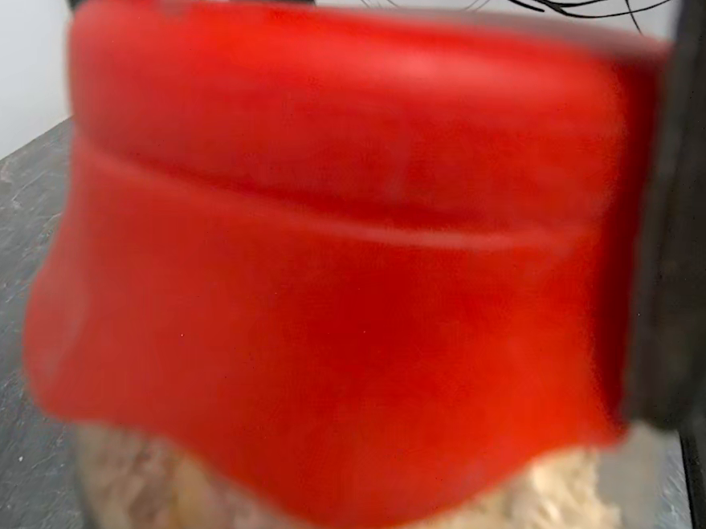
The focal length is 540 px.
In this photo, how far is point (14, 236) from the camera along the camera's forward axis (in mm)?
514

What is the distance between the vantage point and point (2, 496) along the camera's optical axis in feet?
1.049

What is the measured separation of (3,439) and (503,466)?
0.386m

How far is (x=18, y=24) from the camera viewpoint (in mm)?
666

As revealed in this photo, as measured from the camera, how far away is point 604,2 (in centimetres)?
54.9

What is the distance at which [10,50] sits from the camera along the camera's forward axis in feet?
2.181

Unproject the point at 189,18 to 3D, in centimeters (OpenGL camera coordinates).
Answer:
(-1.2, 1.7, -3.7)

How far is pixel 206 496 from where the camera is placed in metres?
0.047

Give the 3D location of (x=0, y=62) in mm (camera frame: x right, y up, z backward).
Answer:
(-446, 241, -655)

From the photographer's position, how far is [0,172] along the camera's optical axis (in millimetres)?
615

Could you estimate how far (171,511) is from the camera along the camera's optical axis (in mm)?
49
